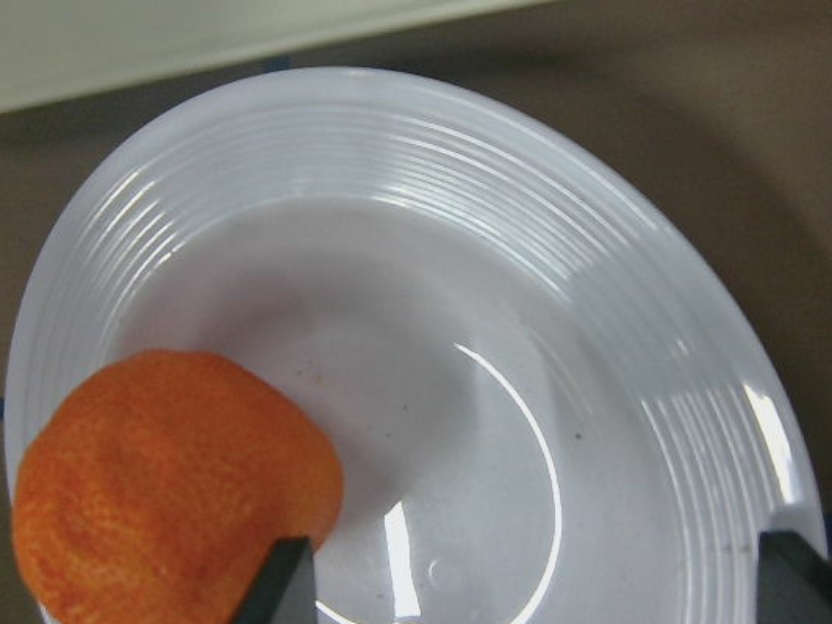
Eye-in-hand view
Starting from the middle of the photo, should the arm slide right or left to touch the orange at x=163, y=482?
Left.
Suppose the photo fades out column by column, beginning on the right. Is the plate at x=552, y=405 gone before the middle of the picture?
Yes.
